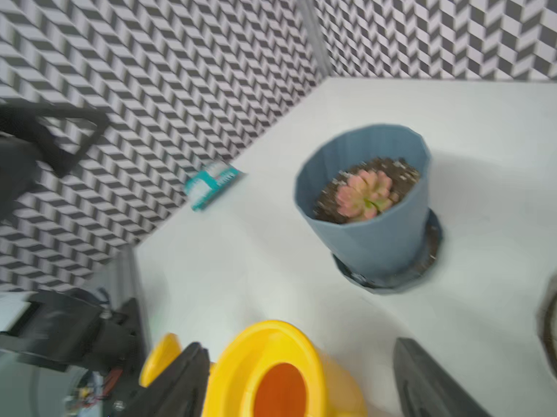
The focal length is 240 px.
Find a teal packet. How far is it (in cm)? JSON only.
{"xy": [204, 187], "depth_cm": 57.9}
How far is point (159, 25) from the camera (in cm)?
52.4
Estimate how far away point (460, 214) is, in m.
0.30
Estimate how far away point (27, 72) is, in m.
0.44
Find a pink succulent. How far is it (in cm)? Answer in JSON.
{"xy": [362, 196], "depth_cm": 24.8}
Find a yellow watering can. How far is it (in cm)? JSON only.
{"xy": [272, 376], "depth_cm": 17.7}
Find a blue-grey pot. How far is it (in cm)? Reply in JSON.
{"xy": [376, 246], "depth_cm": 21.5}
